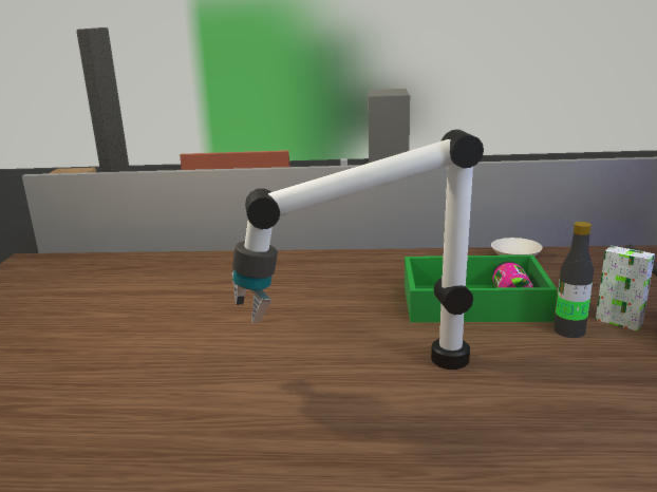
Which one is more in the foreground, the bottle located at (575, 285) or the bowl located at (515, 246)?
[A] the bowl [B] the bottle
[B]
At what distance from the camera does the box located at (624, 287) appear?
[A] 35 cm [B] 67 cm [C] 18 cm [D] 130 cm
[D]
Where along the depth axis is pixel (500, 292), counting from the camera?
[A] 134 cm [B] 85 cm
[A]
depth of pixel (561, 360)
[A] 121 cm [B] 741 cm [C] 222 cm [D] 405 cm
[A]
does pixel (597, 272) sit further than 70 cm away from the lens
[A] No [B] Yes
[B]
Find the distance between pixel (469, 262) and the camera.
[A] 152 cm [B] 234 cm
[A]
